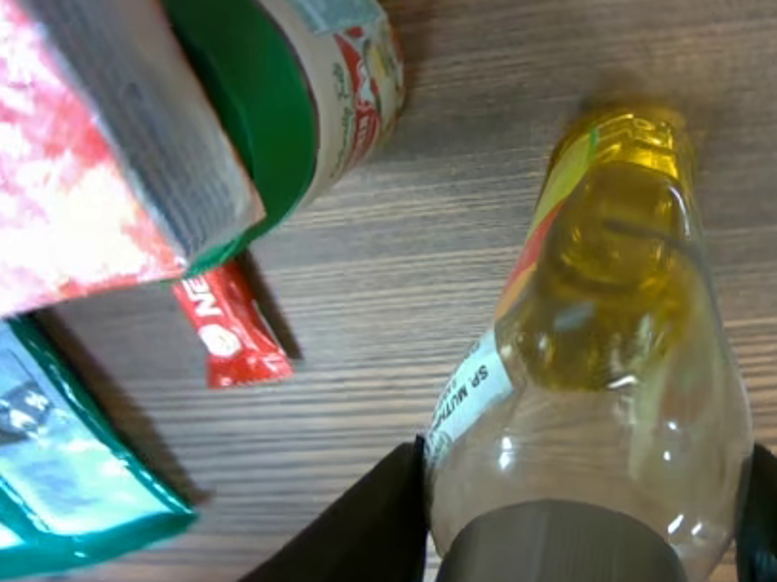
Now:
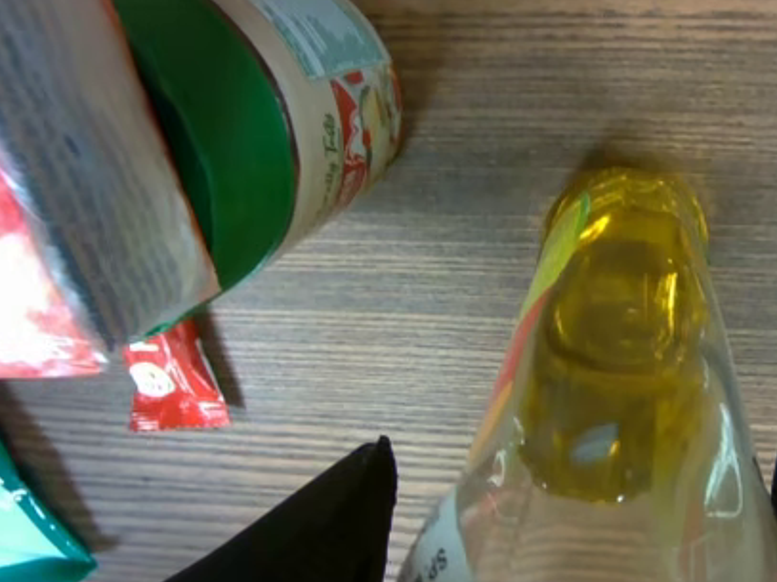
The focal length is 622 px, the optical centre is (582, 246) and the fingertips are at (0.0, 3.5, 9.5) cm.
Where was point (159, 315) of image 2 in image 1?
[221, 232]
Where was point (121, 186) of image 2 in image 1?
[175, 123]
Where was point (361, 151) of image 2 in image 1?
[370, 98]
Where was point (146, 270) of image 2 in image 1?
[205, 192]
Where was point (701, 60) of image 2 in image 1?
out of view
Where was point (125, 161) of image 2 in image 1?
[175, 103]
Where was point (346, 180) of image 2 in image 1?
[360, 124]
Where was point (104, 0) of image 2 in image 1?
out of view
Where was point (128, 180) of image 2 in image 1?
[180, 118]
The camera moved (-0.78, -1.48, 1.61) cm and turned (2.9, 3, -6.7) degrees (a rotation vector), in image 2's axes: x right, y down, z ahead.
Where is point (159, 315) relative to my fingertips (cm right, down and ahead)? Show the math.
Match in image 1: (221, 232)
Lens distortion: small
With the camera's turn undone = (221, 232) rotated by (-2.9, -3, 6.7) degrees = (179, 218)
Shift in y = 218 − 315 = -97 px
Pixels from centre = 218 − 246 = -28 px
Depth = (focal length × move down − pixels from centre × move ahead) ÷ shift = (622 × (-1.48) − (-28) × 1.61) ÷ (-97) = (-920.56 − (-45.08)) ÷ (-97) = -875.48 ÷ (-97) = 9.0 cm
Right of the camera = (x − centre x) × depth ÷ focal length = (159 − 582) × 9.0 ÷ 622 = -6.1 cm
Down from the camera = (y − centre y) × depth ÷ focal length = (315 − 246) × 9.0 ÷ 622 = 1.0 cm
From the fingertips = (right, down, depth) − fingertips = (-6.1, 1.0, 9.0) − (0.0, 3.5, 9.5) = (-6.1, -2.5, -0.5) cm
Is that point where the fingertips would close? no
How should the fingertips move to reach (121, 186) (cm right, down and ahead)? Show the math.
Match in image 1: (175, 123)
Lens distortion: small
With the camera's turn undone = (175, 123) rotated by (-2.9, -3, 6.7) degrees = (148, 102)
Shift in y = 102 − 186 = -84 px
Pixels from centre = 102 − 246 = -144 px
Depth = (focal length × move down − pixels from centre × move ahead) ÷ shift = (622 × (-1.48) − (-144) × 1.61) ÷ (-84) = (-920.56 − (-231.84)) ÷ (-84) = -688.72 ÷ (-84) = 8.2 cm
Right of the camera = (x − centre x) × depth ÷ focal length = (121 − 582) × 8.2 ÷ 622 = -6.1 cm
Down from the camera = (y − centre y) × depth ÷ focal length = (186 − 246) × 8.2 ÷ 622 = -0.8 cm
From the fingertips = (right, down, depth) − fingertips = (-6.1, -0.8, 8.2) − (0.0, 3.5, 9.5) = (-6.1, -4.3, -1.3) cm
Is that point where the fingertips would close? no
